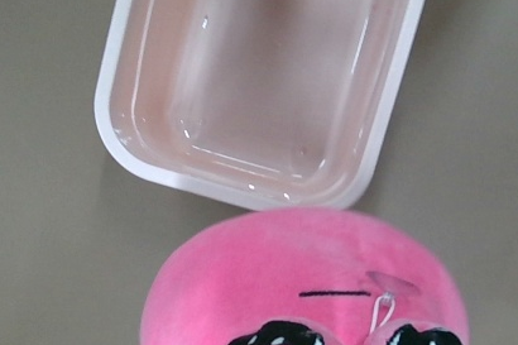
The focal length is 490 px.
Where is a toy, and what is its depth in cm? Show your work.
Pixel: (329, 292)
Edges: (145, 307), (467, 344)
Size in pixels = √((467 − 145)² + (344 − 307)²) = 324 px
True size ≈ 14.1 cm
Depth = focal length × true size ÷ size in pixels = 490 × 14.1 ÷ 324 = 21.3 cm
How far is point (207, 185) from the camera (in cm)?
40.7
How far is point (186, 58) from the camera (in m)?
0.521
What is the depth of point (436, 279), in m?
0.209
